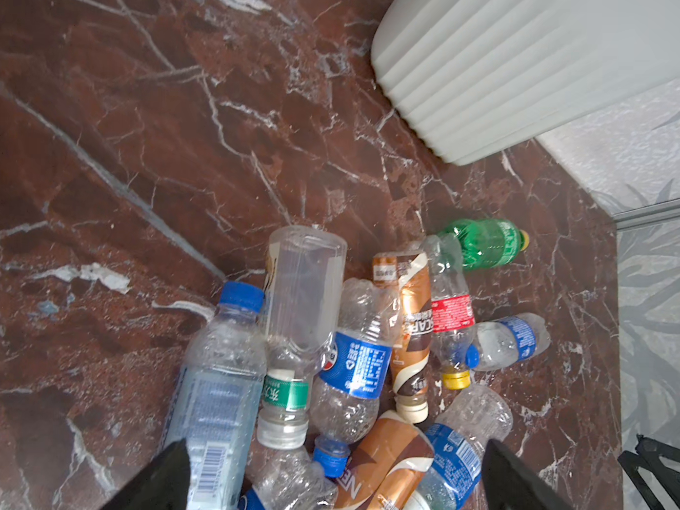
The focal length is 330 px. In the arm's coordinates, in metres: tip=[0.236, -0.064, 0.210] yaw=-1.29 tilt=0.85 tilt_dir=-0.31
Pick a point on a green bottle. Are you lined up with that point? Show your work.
Green bottle: at (494, 241)
Spot straight below the gripper: (211, 399)
Gap right in the image ≈ 0.315 m
Gap up in the image ≈ 0.147 m
Image right, in the arm's axes = (cos(yaw), sin(yaw)) = (cos(-1.29), sin(-1.29)) = (0.277, -0.961)
Image up, in the arm's axes = (-sin(yaw), cos(yaw)) = (0.961, 0.277)
Move = gap right * image right + gap up * image up = 0.315 * (0.277, -0.961) + 0.147 * (0.961, 0.277) = (0.229, -0.262) m
Target = tip + move = (0.236, -0.064) + (0.229, -0.262) = (0.465, -0.326) m
Length of the move = sqrt(0.229^2 + (-0.262)^2) = 0.348 m
Lined up (within 0.02 m)? 0.348 >= 0.02, so no
